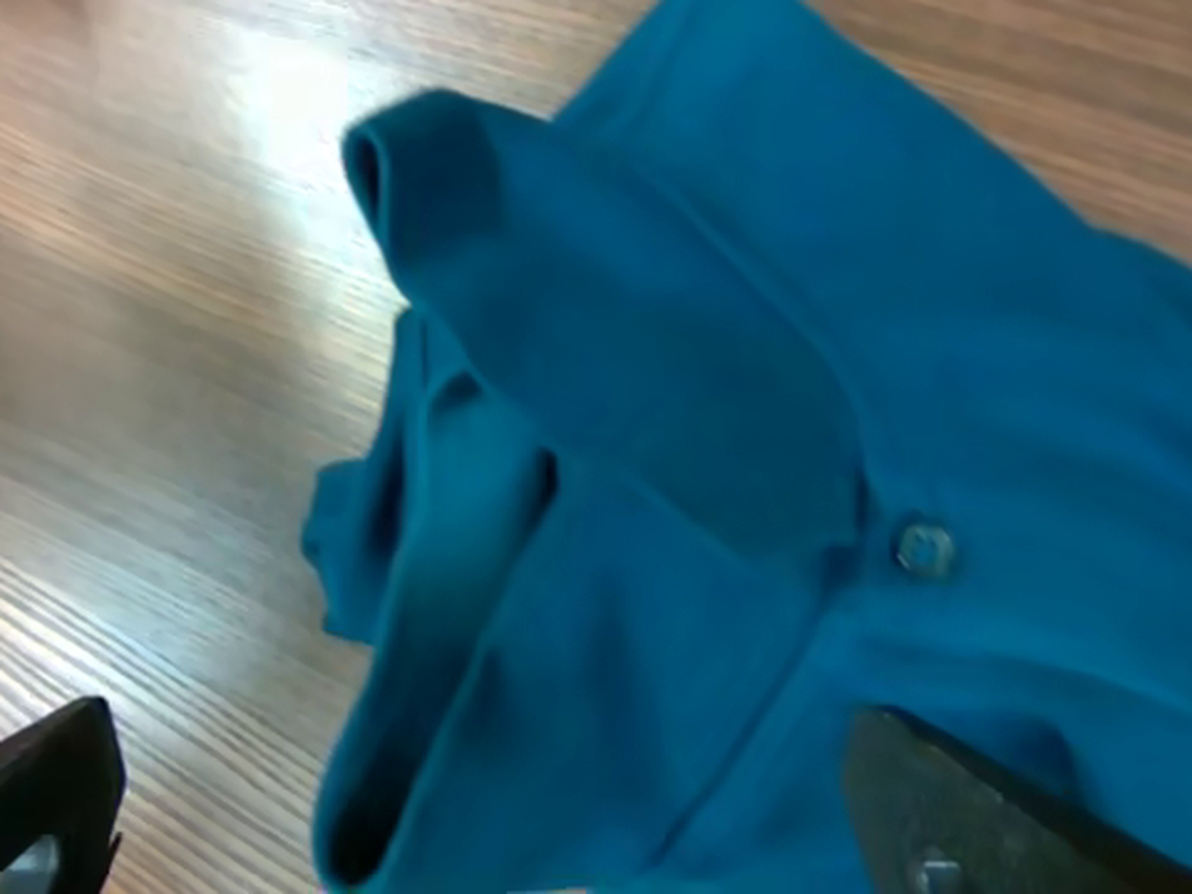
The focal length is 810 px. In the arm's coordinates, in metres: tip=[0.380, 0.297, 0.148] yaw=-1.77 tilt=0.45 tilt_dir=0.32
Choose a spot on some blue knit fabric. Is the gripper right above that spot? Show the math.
Blue knit fabric: at (614, 574)
Going straight down, the gripper lands at: (594, 583)
Gap right in the picture ≈ 0.005 m
Gap up in the picture ≈ 0.002 m
Picture right, in the arm's axes = (cos(yaw), sin(yaw)) = (cos(-1.77), sin(-1.77)) = (-0.198, -0.980)
Picture up, in the arm's axes = (-sin(yaw), cos(yaw)) = (0.980, -0.198)
Move = gap right × picture right + gap up × picture up = 0.005 × (-0.198, -0.980) + 0.002 × (0.980, -0.198) = (0.001, -0.005) m
Target = tip + move = (0.380, 0.297) + (0.001, -0.005) = (0.381, 0.292) m
Length of the move = √(0.001² + (-0.005)²) = 0.005 m
Lined up (within 0.02 m)? 0.005 < 0.02, so yes
